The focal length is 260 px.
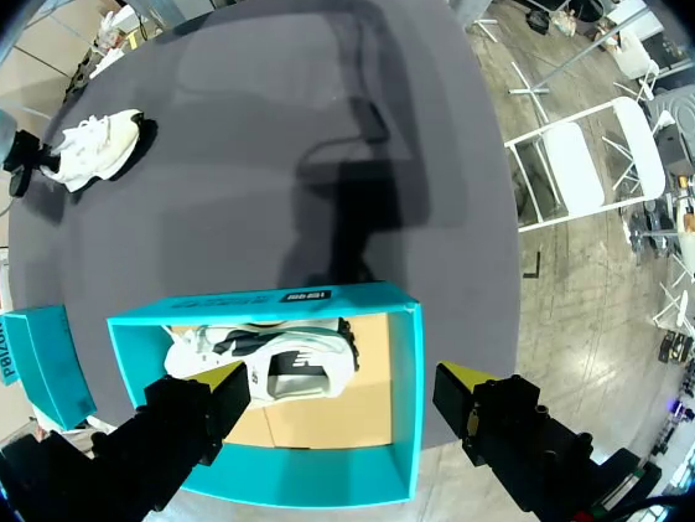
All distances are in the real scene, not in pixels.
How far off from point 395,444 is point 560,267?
1510 mm

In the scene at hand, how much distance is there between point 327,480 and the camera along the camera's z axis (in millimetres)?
296

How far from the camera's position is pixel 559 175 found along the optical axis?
71.7 cm

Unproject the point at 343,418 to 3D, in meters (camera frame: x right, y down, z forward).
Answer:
(-0.005, 0.256, 0.372)

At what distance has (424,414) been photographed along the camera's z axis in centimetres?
38.0

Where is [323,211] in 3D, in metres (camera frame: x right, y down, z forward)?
(-0.033, -0.069, 0.361)

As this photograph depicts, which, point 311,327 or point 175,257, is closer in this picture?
point 311,327

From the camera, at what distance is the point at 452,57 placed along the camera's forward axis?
35.5 centimetres

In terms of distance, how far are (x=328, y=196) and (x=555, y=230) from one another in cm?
152.0

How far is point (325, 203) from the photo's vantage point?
36.1cm

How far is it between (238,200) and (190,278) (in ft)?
0.477

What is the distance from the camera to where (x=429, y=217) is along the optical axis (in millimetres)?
366

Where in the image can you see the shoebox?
(409, 372)

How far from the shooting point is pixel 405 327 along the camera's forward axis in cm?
26.1

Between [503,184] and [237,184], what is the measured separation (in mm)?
425

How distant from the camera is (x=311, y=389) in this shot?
283 millimetres

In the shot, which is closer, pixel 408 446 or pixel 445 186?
pixel 408 446

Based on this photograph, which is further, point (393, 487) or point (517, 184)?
point (517, 184)
